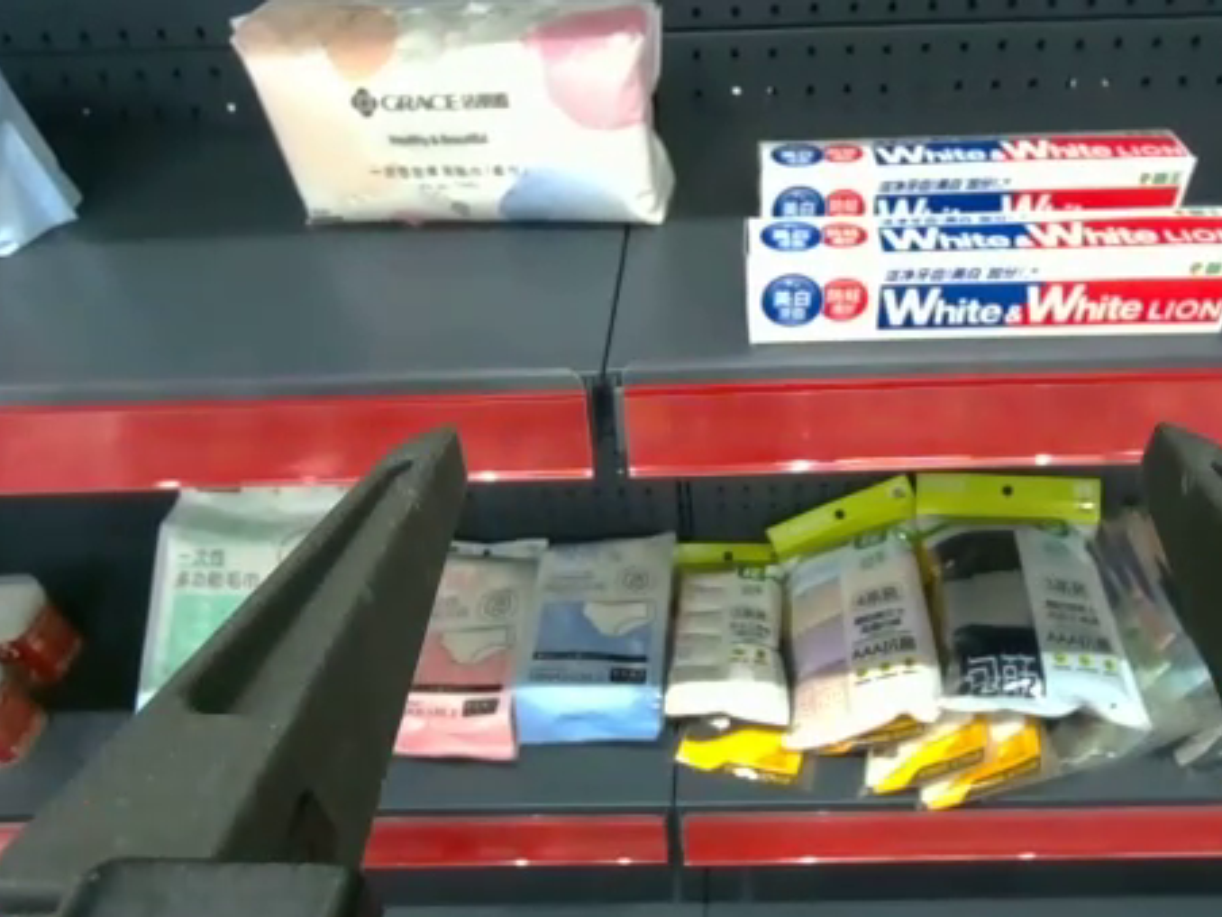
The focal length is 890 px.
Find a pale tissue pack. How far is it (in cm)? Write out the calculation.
Pixel: (452, 109)
Edges: (266, 112), (652, 112)
Size in the image = 652 - 266 = 386 px
Actual size ≈ 19.2 cm
Depth = focal length · actual size / size in the image = 890 · 19.2 / 386 = 44.3 cm
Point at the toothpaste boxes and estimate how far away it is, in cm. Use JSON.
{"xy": [998, 274], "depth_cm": 35.3}
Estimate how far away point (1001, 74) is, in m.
0.579
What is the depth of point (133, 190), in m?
0.532
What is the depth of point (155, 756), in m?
0.076
